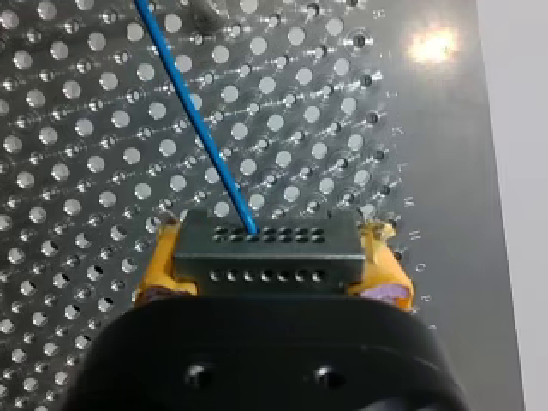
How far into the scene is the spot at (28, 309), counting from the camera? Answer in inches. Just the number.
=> 11.8
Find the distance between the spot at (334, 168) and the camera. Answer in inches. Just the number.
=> 11.2
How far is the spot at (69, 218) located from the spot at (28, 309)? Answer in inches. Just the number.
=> 2.4
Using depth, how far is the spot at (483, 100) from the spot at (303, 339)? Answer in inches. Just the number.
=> 9.5
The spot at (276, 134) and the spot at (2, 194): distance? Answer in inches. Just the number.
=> 6.1
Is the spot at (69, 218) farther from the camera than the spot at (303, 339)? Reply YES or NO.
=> YES
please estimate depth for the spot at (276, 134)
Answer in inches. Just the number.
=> 11.0
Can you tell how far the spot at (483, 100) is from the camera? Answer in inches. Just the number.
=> 10.9
